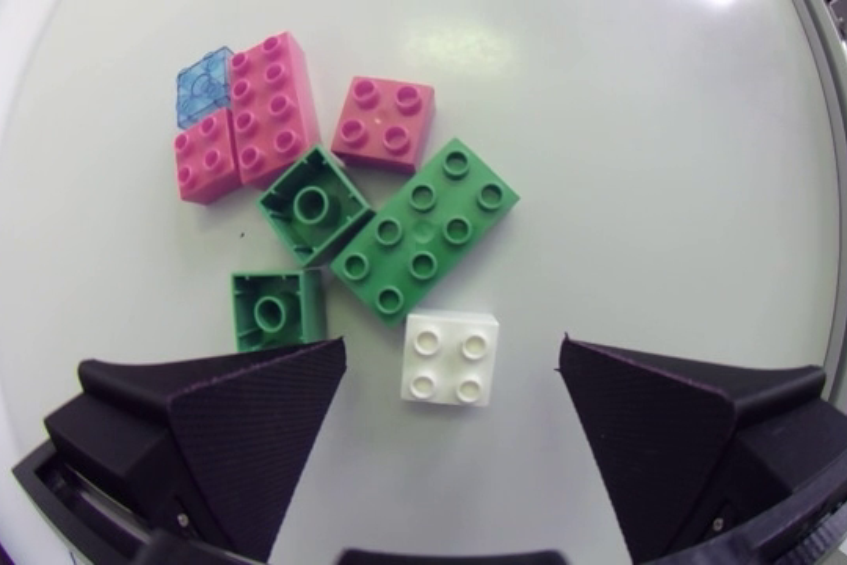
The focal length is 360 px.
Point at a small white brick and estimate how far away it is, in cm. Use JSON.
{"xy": [452, 360], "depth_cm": 11.8}
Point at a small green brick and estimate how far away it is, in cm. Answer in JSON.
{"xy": [278, 308], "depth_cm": 12.2}
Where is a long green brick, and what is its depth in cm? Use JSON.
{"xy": [427, 231], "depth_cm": 11.7}
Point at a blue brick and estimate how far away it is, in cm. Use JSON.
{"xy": [204, 87], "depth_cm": 11.9}
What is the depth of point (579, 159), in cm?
13.7
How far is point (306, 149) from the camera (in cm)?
11.9
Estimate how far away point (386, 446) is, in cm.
13.7
